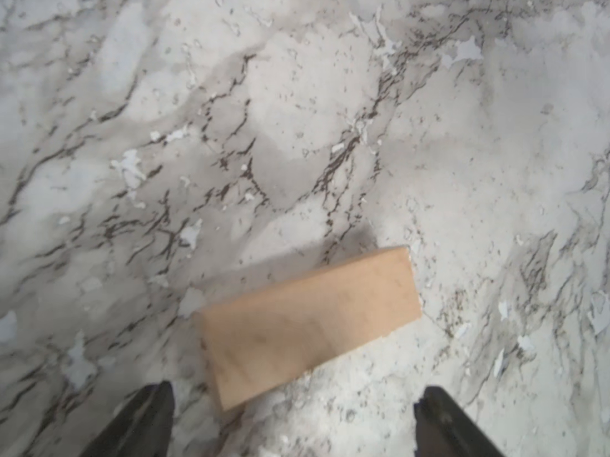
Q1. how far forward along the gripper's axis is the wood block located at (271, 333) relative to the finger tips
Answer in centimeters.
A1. 1.7

